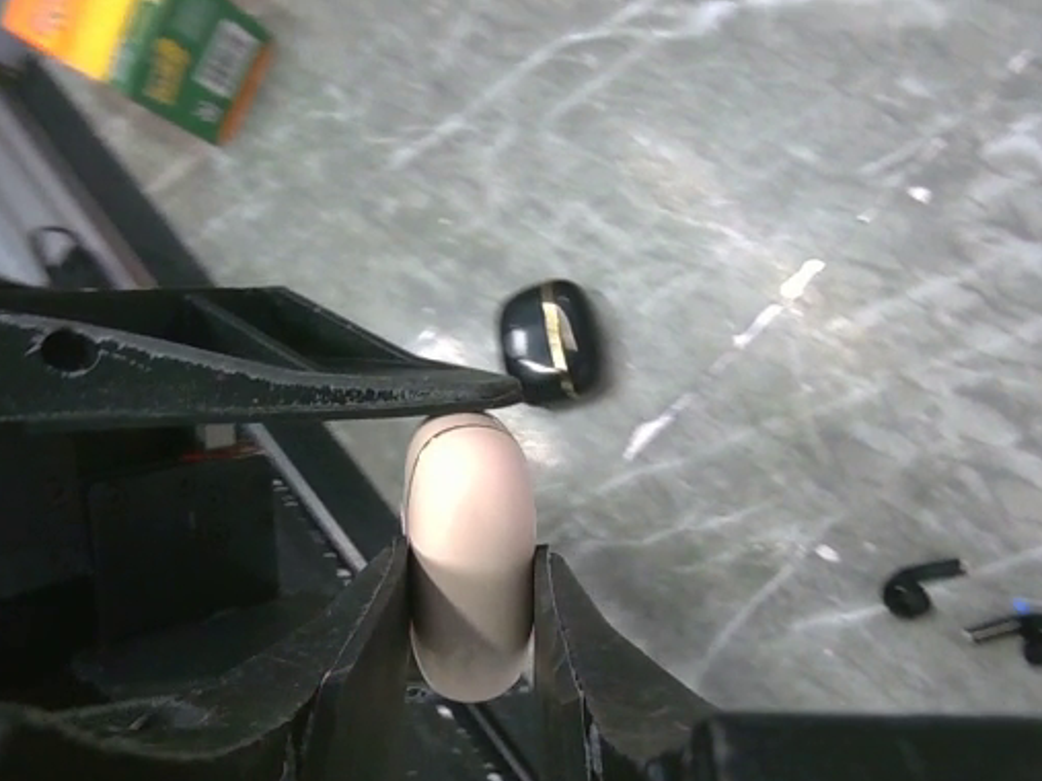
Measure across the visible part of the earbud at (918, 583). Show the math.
Physical size ≈ 2.7 cm
Opposite edges: (891, 611), (943, 559)
Apparent size = √((943 - 891)² + (611 - 559)²) = 74 px
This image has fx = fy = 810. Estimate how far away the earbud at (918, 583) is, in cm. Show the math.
Distance from the camera = focal length × physical size / apparent size = 810 × 2.7 / 74 = 29.6 cm
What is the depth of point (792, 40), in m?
0.33
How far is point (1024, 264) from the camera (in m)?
0.29
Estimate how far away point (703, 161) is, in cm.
34.4
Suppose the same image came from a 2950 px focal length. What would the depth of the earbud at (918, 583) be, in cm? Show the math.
Distance from the camera = focal length × physical size / apparent size = 2950 × 2.7 / 74 = 107.6 cm
